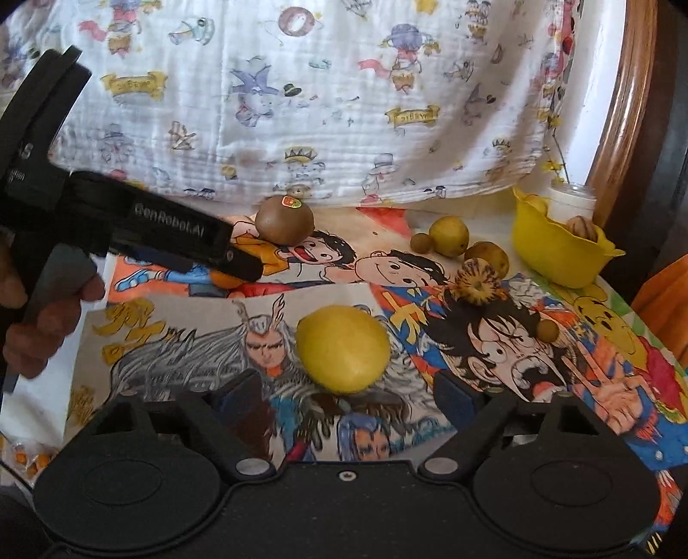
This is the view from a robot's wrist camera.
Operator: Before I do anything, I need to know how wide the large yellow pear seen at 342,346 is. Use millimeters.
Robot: 56 mm
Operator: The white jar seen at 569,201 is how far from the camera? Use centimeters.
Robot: 37.6 cm
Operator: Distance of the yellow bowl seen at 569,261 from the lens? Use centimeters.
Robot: 38.5 cm
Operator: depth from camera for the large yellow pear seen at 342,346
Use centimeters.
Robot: 19.0 cm
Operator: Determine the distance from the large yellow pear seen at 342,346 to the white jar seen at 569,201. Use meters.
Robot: 0.414 m
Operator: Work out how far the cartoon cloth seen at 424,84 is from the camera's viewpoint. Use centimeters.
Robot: 30.4 cm
